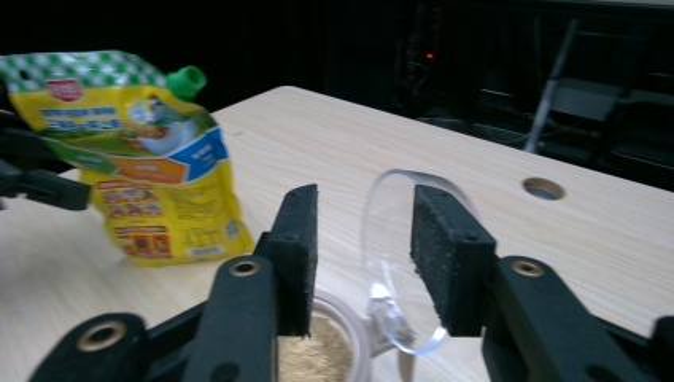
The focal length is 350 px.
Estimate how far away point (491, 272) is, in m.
0.074
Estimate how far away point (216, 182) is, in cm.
29.6
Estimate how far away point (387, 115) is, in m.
0.625
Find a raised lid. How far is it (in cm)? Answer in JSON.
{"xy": [390, 239], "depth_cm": 18.6}
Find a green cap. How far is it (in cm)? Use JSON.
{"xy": [186, 78], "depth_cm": 24.4}
